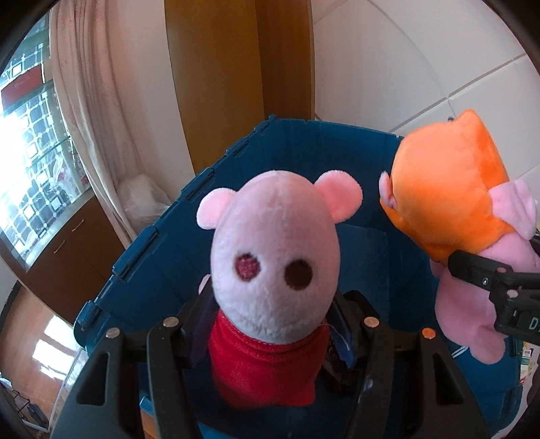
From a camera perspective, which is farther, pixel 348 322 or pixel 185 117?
pixel 185 117

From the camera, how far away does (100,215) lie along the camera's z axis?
91.7cm

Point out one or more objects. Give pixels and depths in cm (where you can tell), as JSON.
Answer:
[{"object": "red dress", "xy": [268, 369]}, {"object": "wooden cabinet", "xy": [71, 249]}, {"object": "window", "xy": [30, 141]}, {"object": "pale curtain", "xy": [88, 101]}, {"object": "blue bin", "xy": [162, 257], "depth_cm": 19.5}]

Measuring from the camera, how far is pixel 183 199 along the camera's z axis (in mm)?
221

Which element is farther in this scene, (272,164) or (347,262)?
(347,262)

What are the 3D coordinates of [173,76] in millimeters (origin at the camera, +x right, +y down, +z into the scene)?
(-310, -499, 494)

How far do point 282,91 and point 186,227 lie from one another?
45.0 centimetres

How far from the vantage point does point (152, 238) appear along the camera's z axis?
18.5cm

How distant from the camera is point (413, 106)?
0.430 meters

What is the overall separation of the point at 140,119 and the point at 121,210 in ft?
1.666

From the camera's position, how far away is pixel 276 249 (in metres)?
0.078

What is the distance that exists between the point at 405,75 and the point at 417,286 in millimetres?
569

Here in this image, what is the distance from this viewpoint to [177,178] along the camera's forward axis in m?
1.052

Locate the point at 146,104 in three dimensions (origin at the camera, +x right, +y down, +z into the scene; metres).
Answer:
(-0.615, -0.629, 0.787)

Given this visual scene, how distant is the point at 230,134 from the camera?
0.590 m

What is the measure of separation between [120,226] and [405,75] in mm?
1426

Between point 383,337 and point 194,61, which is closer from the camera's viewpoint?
point 383,337

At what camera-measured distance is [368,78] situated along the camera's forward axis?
0.436 meters
